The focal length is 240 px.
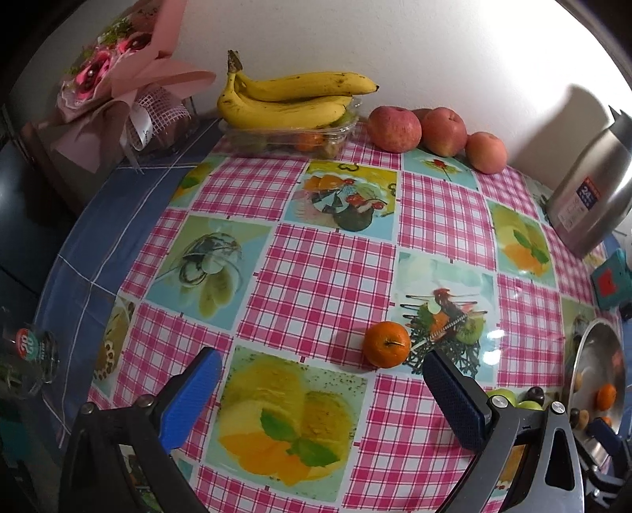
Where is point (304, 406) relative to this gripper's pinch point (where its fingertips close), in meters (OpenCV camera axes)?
(-0.012, 0.065, 0.040)

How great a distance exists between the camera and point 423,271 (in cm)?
21.8

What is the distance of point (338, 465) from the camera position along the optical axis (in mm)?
147

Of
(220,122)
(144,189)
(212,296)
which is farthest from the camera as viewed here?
(144,189)

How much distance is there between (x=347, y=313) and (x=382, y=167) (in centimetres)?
20.0

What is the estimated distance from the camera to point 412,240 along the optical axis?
233mm

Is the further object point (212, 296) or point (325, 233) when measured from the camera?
point (325, 233)

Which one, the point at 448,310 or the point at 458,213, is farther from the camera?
the point at 458,213

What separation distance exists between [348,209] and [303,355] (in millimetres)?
154

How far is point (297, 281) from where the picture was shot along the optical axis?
0.217 metres

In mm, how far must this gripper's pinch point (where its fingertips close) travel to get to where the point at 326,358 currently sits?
64

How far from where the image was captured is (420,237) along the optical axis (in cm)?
23.4

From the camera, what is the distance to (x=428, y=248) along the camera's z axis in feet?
0.750

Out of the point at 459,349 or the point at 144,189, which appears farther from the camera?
the point at 144,189

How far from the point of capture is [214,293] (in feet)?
0.697

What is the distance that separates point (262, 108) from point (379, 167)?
6.71 inches

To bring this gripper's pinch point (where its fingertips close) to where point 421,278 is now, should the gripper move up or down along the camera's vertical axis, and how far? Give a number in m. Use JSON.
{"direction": "up", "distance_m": 0.035}

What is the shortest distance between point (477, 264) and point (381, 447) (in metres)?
0.200

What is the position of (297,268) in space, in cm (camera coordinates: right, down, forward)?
(-2.1, -0.9, 22.2)

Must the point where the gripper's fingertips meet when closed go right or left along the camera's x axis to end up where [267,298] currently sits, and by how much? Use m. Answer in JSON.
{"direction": "left", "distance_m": 0.047}

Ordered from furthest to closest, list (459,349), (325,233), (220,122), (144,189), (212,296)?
(144,189), (220,122), (325,233), (212,296), (459,349)

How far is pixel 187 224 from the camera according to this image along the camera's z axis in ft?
0.822

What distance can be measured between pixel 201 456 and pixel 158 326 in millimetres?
129

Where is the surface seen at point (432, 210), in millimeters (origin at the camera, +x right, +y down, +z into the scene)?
(128, -77, 249)

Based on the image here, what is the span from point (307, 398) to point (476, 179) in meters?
0.356

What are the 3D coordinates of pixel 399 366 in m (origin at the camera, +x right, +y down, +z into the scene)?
(0.065, 0.072, 0.182)

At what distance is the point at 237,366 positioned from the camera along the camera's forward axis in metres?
0.184
